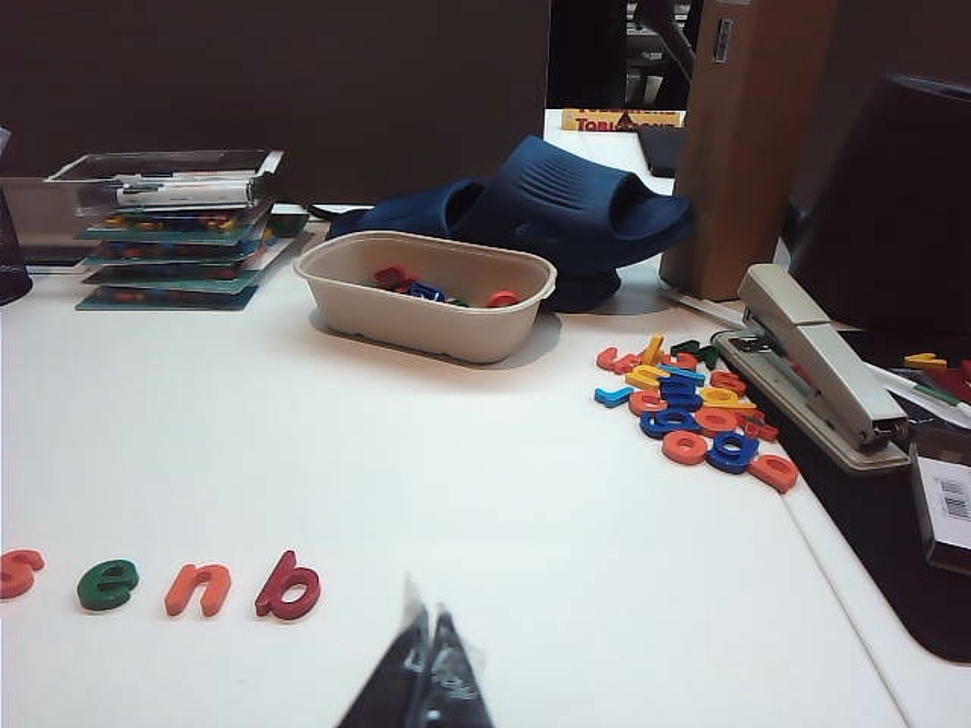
Operator: Quick sanity check: is the stapler @ 820,369 closer than 200 millimetres to the end effector tips? Return a boolean.
Robot: false
